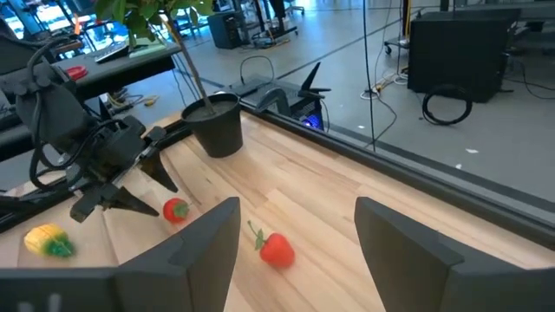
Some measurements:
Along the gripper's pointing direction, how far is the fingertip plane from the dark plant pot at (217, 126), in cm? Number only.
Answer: 41.7
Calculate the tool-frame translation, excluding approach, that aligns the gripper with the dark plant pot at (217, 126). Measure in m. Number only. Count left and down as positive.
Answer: 0.120, 0.076
